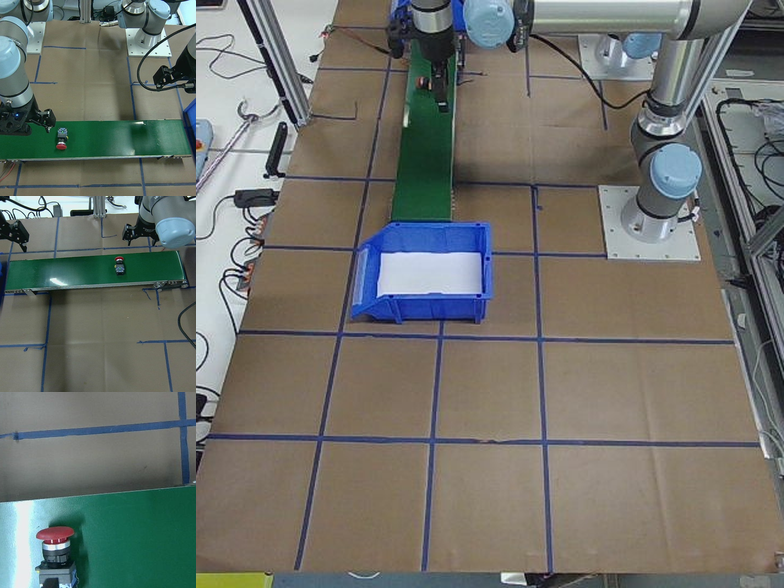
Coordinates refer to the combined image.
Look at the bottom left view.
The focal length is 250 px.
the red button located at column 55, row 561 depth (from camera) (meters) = 0.270
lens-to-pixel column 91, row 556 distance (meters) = 0.280
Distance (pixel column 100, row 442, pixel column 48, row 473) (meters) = 0.086
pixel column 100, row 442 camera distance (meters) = 0.352
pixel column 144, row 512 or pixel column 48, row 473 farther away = pixel column 48, row 473
